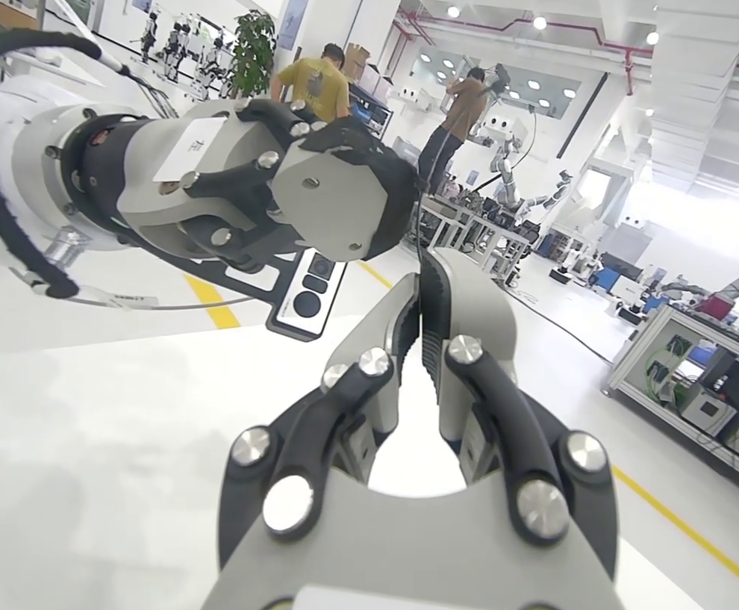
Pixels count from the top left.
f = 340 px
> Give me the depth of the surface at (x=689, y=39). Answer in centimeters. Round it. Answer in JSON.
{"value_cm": 313}
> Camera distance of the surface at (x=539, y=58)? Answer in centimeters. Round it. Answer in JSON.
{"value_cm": 564}
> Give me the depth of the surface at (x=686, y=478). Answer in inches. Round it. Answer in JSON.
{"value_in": 78}
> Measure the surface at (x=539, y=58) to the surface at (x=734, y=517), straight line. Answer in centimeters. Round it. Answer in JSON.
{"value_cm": 732}
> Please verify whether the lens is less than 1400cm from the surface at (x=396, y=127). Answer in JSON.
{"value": true}
